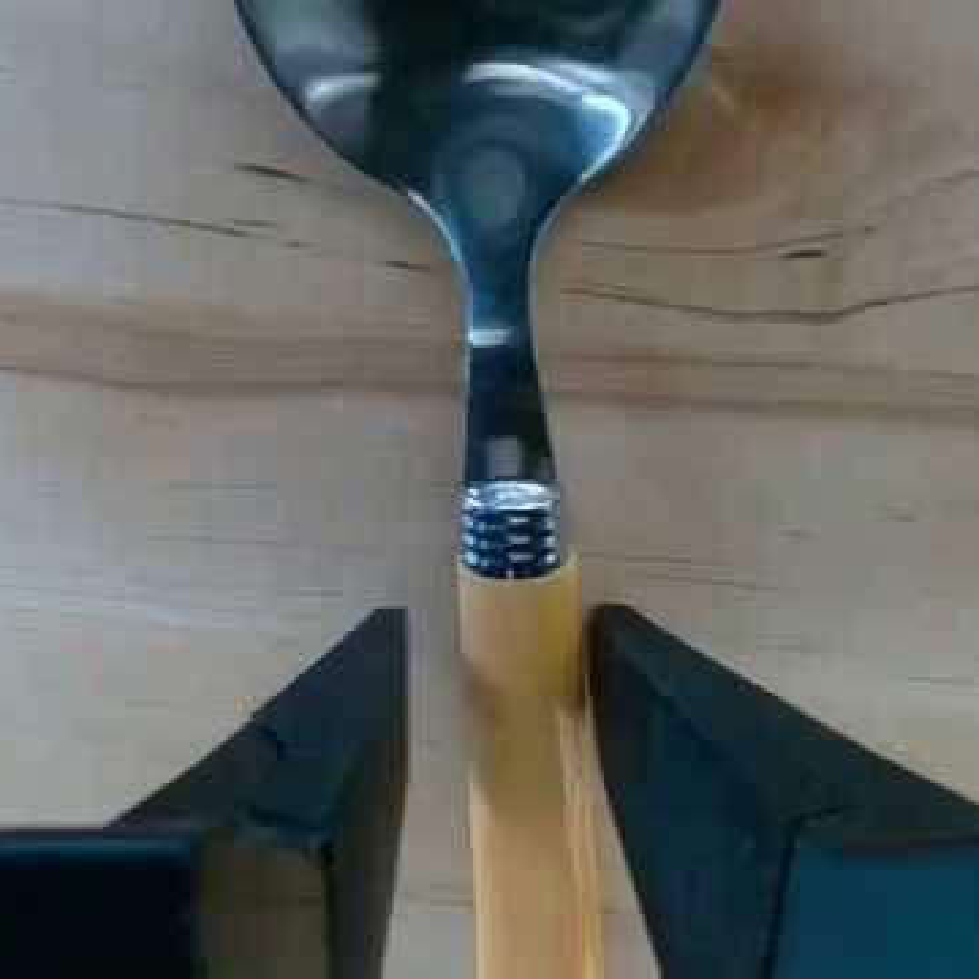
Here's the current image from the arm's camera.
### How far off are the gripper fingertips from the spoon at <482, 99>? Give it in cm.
6.2 centimetres

